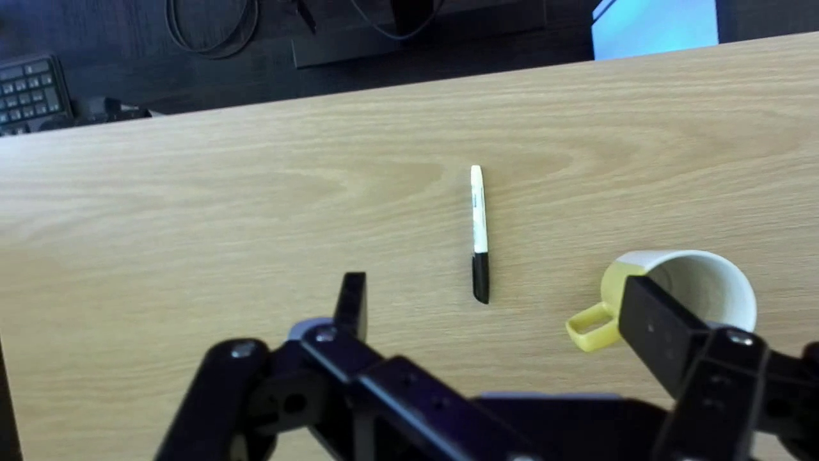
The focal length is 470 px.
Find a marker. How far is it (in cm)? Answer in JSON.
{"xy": [478, 207], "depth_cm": 46.6}
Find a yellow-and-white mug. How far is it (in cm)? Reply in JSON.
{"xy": [695, 274], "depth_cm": 42.4}
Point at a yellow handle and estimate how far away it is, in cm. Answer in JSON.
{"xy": [592, 340], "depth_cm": 39.5}
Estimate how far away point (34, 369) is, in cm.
53.0
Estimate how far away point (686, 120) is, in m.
0.454
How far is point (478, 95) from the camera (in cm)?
46.5
